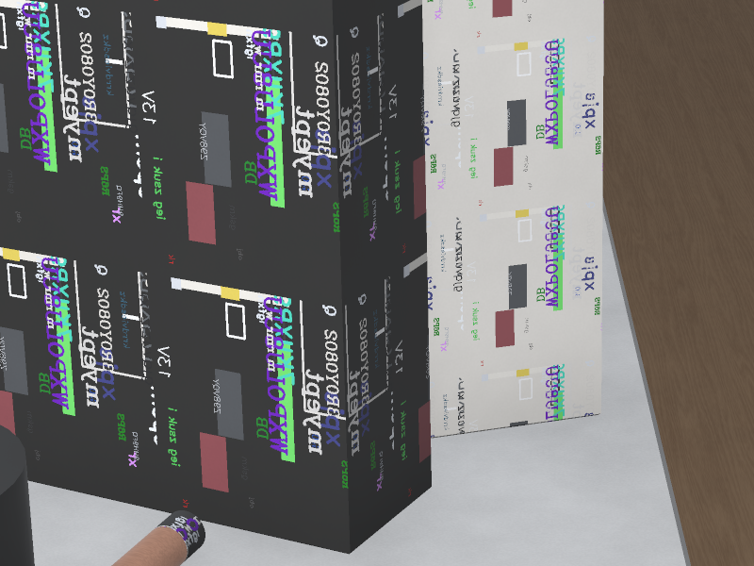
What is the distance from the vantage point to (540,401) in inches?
35.41

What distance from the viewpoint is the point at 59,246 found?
0.826 meters

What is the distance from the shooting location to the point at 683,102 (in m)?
4.485

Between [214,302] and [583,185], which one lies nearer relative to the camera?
[214,302]

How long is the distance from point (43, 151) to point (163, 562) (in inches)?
5.53

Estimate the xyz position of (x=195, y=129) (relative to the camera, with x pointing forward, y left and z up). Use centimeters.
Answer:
(78.4, 5.7, 4.8)

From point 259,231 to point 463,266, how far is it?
0.367ft

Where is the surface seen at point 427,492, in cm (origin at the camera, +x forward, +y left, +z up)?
(85.1, -1.7, -7.1)

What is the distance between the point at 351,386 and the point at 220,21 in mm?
122

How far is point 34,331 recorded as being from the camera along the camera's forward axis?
0.844 metres

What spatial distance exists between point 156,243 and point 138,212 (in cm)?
1.2

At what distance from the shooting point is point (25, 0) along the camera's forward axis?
800 millimetres

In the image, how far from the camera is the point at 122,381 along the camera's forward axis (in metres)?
0.832

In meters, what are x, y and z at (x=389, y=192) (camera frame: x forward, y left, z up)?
(0.794, -0.004, 0.029)

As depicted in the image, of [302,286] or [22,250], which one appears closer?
[302,286]

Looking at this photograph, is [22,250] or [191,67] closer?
[191,67]

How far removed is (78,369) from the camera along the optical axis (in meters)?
0.839

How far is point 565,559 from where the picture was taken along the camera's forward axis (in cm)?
80.1

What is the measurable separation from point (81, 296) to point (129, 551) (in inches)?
3.66

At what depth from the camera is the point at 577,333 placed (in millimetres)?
894

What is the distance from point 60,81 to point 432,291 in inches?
6.09
